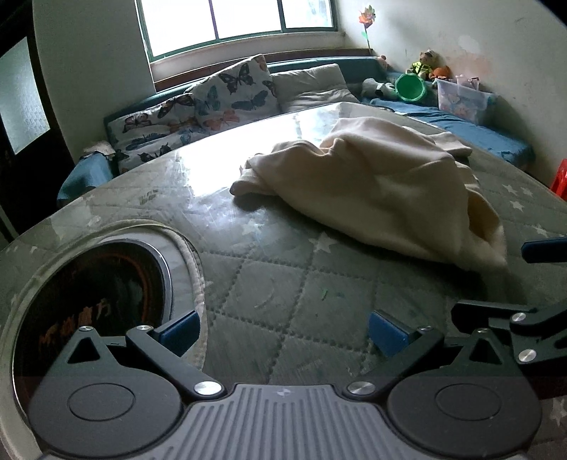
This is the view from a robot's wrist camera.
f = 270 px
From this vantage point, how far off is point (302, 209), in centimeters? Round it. 22
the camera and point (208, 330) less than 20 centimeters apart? Yes
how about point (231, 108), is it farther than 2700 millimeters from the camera No
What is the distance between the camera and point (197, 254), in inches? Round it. 9
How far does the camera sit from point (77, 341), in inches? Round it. 3
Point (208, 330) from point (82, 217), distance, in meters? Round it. 0.33
